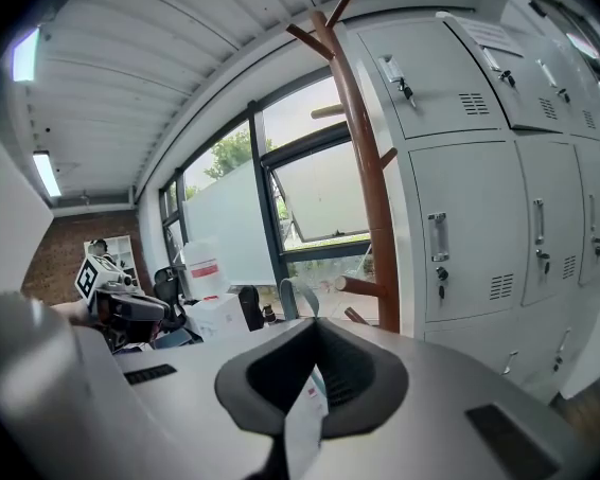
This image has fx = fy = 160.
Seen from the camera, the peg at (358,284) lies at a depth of one hundred seventy-one millimetres.
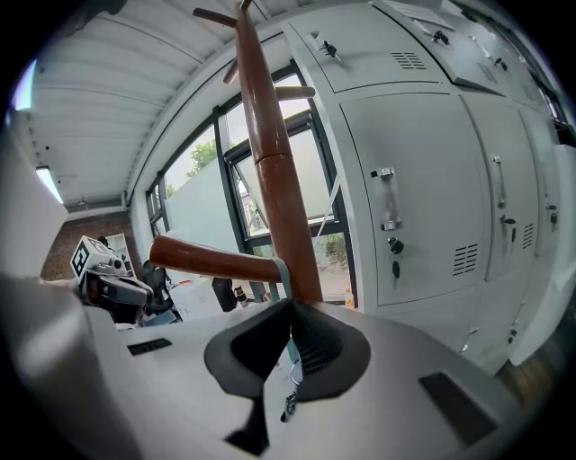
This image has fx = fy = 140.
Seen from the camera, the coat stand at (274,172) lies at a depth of one hundred four millimetres.
